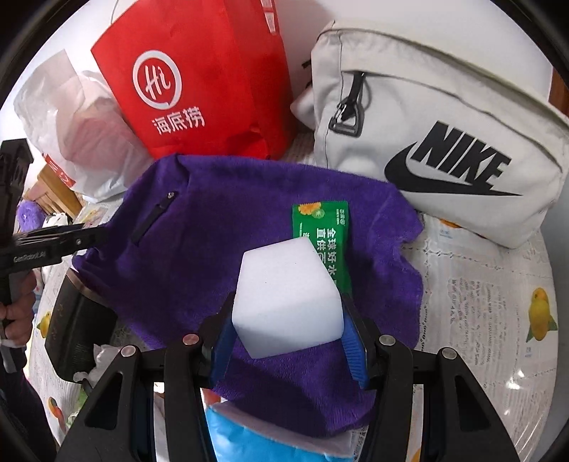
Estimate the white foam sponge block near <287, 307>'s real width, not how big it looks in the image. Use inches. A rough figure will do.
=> 2 in
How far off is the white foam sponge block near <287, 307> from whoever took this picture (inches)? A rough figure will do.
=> 4 in
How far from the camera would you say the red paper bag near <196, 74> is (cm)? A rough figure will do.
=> 16 cm
